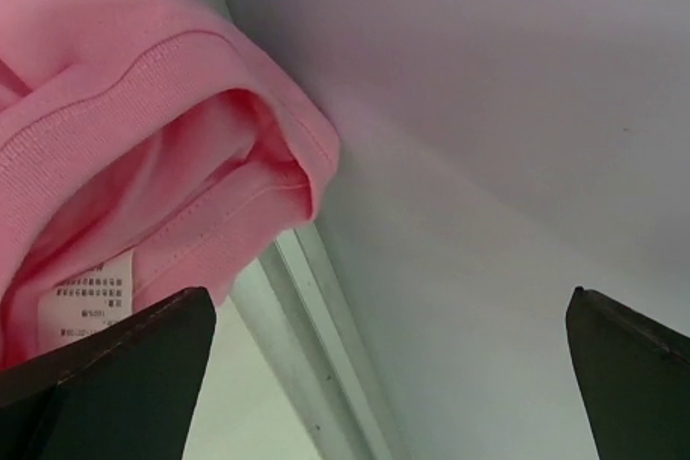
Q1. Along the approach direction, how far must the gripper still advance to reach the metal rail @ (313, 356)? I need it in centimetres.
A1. 5.4 centimetres

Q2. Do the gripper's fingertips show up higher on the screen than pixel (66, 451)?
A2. yes

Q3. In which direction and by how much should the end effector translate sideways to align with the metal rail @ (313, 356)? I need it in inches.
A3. left by 1.3 inches

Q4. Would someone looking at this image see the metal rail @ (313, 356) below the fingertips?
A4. yes

